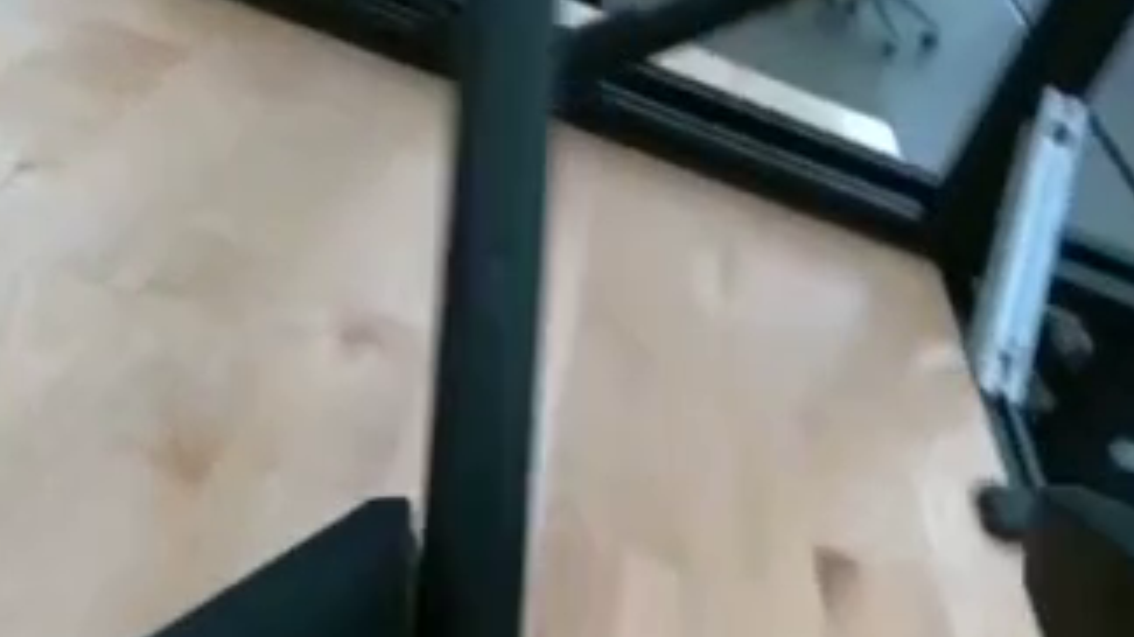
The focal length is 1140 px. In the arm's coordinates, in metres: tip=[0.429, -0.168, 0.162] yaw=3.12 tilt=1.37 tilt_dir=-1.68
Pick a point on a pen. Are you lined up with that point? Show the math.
Pen: at (481, 390)
Spot straight below the gripper: below the image
Error right in the image ≈ -0.027 m
Error up in the image ≈ -0.004 m
Image right, in the arm's axes = (cos(yaw), sin(yaw)) = (cos(3.12), sin(3.12)) = (-1.000, 0.022)
Image up, in the arm's axes = (-sin(yaw), cos(yaw)) = (-0.022, -1.000)
Move = error right × image right + error up × image up = -0.027 × (-1.000, 0.022) + (-0.004) × (-0.022, -1.000) = (0.027, 0.003) m
New position = tip + move = (0.429, -0.168) + (0.027, 0.003) = (0.456, -0.165) m
Length of the move = √(0.027² + 0.003²) = 0.027 m
Lined up (within 0.02 m)? 0.027 ≥ 0.02, so no
